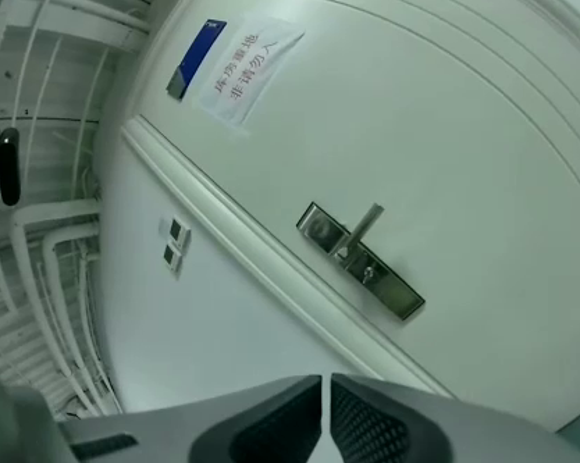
Query: Tell me the distance from the viewpoint to the point at (401,192). In meters, please. No need to be exact.
Result: The camera is 0.37 m from the point at (401,192).
Query: Who is nearer to the camera, the point at (470,395) or the point at (182,370)?
Result: The point at (470,395) is the nearer one.
Query: distance camera the point at (338,295)
In meters, please. No need to be exact.
Result: That's 0.45 m.
Query: Ranking the point at (465,212) and the point at (273,139) by distance from the camera, which comes out farther?
Result: The more distant is the point at (273,139).
Query: The point at (326,280): more than 0.2 m from the lens or not? Return a boolean.
Result: True
